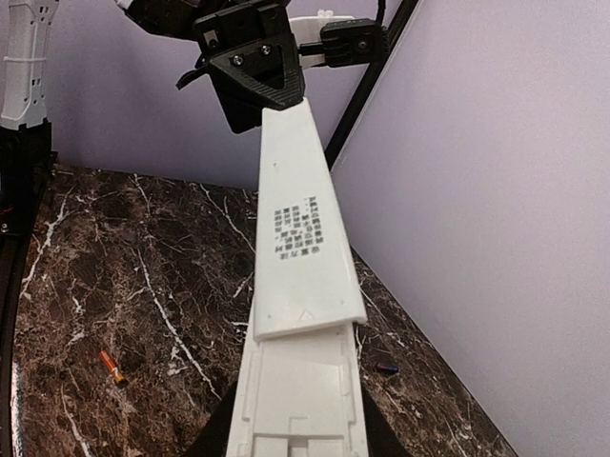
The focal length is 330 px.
[request] How far does the camera sit from pixel (376, 399)? Round it. Say it as you would aloud.
[reply] seventeen inches
[request] How distant is pixel (57, 149) from pixel (376, 399)? Round it. Say it as you would aloud.
[reply] thirty-one inches
[request] Could you estimate how much farther pixel (57, 149) is from the camera than pixel (568, 328)? Round it. Say it as you would aloud.
[reply] six inches
[request] Guess how far pixel (446, 19) is from the lens. Round it. Say it as you would aloud.
[reply] twenty-six inches
[request] What's the distance to pixel (154, 117) from the camera position? Round it. Say it as you would aloud.
[reply] twenty-six inches
[request] What depth does the camera see pixel (81, 416) at? Round it. Say it as you would aloud.
[reply] ten inches
[request] How far do you reckon pixel (154, 117) is from pixel (126, 171)? Round it. Say it as you would aloud.
[reply] six inches
[request] At what distance from the camera does pixel (126, 171) appear? Round it. Say it as you would aloud.
[reply] twenty-seven inches
